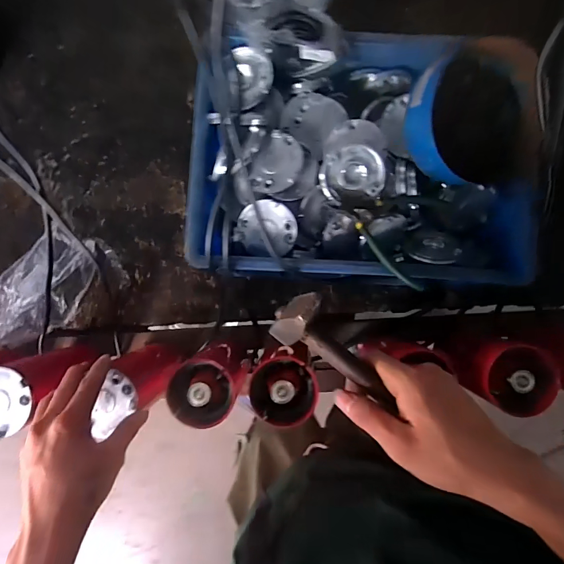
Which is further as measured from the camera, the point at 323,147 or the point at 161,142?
the point at 161,142

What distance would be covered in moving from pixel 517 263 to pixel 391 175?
0.593 feet

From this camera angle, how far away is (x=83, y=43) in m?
0.613

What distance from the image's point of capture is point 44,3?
2.078 ft

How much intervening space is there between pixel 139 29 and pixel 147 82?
0.253ft

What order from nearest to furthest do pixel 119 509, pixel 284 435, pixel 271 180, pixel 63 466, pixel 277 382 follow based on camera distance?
pixel 63 466 → pixel 277 382 → pixel 271 180 → pixel 284 435 → pixel 119 509

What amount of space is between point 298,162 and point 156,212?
10.56 inches

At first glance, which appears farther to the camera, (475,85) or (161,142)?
(161,142)

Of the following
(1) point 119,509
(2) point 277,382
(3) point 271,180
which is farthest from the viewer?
(1) point 119,509

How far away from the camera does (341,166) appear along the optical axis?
17.35 inches

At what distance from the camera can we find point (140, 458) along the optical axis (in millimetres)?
1356

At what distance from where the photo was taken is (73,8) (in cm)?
61.5

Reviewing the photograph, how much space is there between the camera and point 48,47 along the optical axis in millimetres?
630

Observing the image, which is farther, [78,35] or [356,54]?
[78,35]

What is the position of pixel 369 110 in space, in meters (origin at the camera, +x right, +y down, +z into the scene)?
(0.118, -0.232, 0.501)

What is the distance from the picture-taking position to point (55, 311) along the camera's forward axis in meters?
0.576

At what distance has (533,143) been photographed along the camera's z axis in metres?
0.425

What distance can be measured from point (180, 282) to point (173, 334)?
0.273ft

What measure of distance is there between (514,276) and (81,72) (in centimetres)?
71.7

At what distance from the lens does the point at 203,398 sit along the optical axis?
0.410m

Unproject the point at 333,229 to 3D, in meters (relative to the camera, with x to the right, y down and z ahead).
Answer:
(0.064, -0.064, 0.454)

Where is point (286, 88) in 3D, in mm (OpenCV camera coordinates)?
(6, -247, 474)

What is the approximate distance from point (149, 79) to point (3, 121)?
0.258 m
